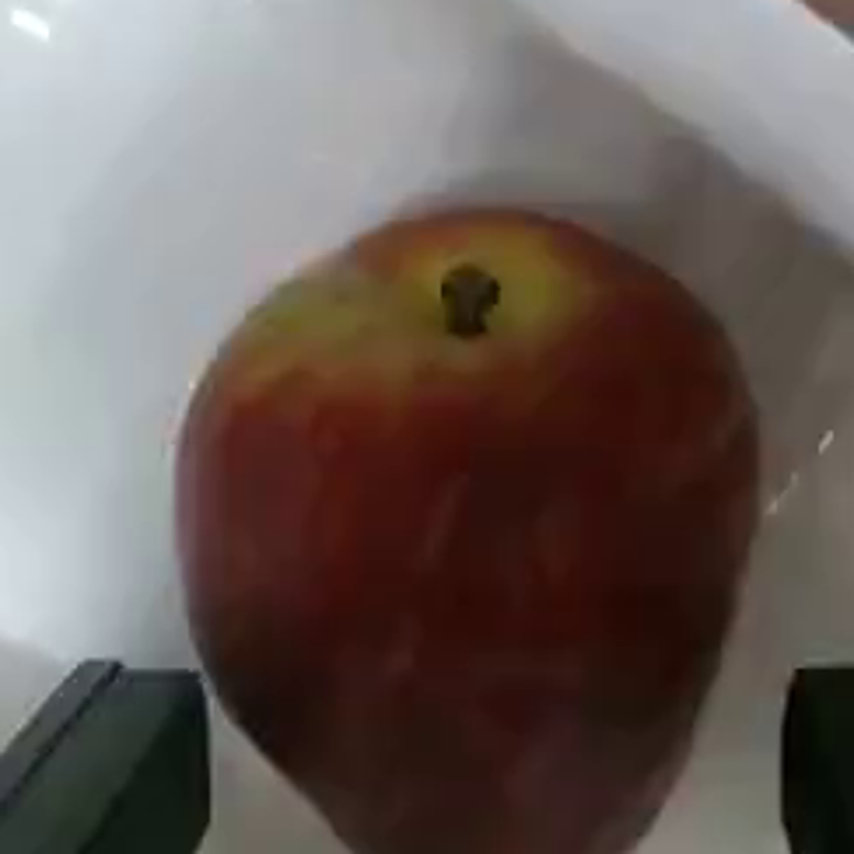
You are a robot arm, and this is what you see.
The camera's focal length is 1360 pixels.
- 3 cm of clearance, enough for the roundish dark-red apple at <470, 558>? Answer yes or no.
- no
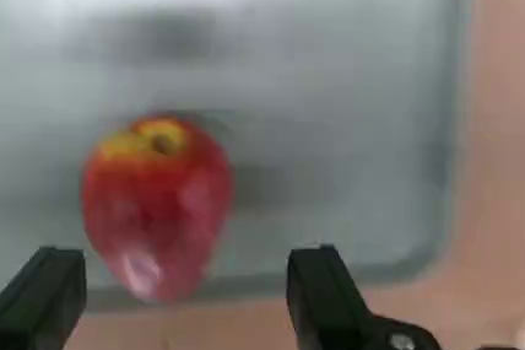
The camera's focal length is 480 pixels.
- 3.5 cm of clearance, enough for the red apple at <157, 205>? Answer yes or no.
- no
